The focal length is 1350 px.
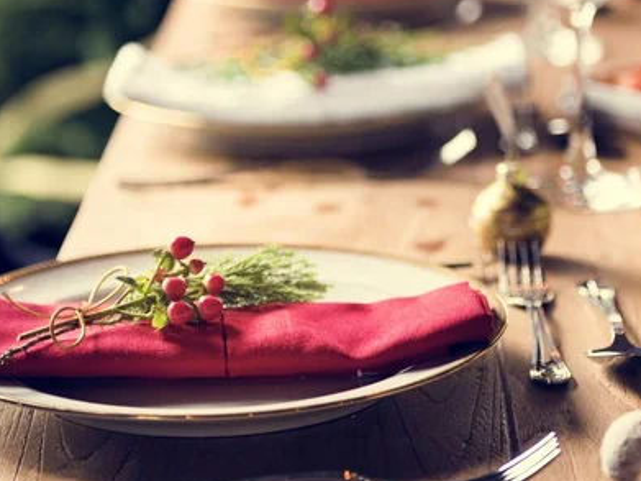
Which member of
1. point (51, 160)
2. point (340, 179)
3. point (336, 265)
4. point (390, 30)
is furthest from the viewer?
point (51, 160)

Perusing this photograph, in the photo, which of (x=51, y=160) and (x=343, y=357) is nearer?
(x=343, y=357)

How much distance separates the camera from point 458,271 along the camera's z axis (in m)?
1.01

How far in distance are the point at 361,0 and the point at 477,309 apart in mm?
1227

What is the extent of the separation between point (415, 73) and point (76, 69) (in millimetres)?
2183

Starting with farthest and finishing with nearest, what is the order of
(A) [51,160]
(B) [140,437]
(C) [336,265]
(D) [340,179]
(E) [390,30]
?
(A) [51,160], (E) [390,30], (D) [340,179], (C) [336,265], (B) [140,437]

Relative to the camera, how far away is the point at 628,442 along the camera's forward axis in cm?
70

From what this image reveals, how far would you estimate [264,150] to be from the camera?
1.40 m

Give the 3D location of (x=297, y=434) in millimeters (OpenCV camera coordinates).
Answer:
(-13, 113, 791)

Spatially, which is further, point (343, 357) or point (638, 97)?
point (638, 97)

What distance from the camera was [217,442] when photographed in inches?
30.9

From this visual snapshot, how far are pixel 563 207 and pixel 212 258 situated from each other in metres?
0.39

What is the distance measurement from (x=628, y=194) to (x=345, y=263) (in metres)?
0.38

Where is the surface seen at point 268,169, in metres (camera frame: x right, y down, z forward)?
(-0.05, -0.07, 1.35)

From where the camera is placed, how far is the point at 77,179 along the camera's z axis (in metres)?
3.44

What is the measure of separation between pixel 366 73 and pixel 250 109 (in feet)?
0.58

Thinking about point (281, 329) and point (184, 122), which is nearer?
point (281, 329)

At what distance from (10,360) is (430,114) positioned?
0.71 metres

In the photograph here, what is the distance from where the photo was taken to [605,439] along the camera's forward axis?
709 millimetres

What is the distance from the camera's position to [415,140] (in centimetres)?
144

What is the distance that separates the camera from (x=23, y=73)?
3.65 m

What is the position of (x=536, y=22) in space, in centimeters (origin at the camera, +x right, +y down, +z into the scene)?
(30, -31, 190)

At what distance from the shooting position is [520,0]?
211cm
